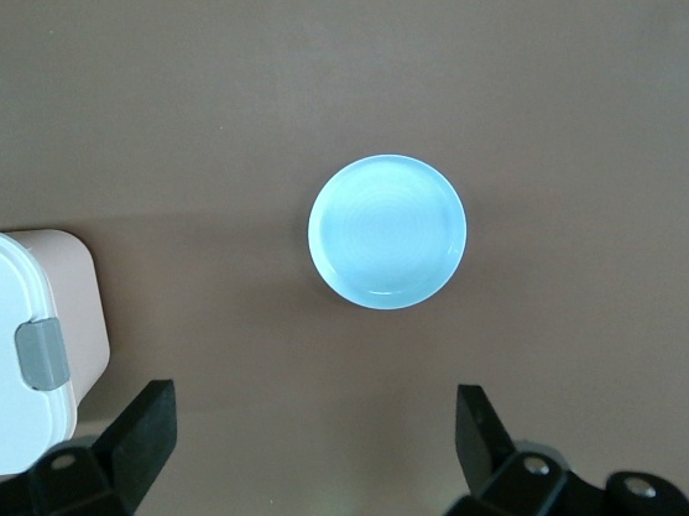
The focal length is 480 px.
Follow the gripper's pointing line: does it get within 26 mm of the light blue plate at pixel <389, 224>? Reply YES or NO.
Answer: NO.
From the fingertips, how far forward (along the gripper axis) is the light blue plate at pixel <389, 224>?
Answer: The light blue plate at pixel <389, 224>: 40.8 cm.
